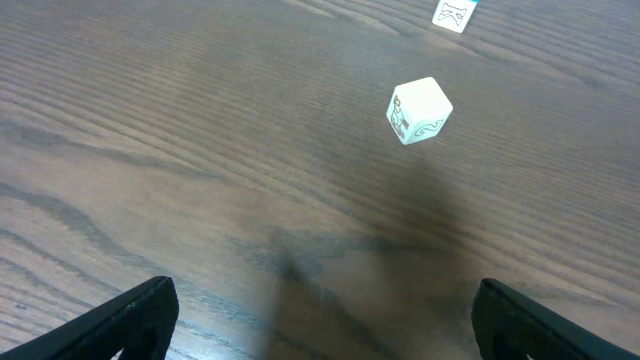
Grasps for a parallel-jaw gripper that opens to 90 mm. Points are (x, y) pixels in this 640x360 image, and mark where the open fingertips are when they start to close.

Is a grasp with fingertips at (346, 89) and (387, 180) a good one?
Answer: No

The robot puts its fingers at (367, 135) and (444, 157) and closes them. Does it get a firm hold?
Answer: No

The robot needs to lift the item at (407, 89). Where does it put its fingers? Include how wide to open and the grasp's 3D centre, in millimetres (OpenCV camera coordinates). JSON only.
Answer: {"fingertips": [[376, 108], [450, 131]], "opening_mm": 54, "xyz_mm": [64, -43, 231]}

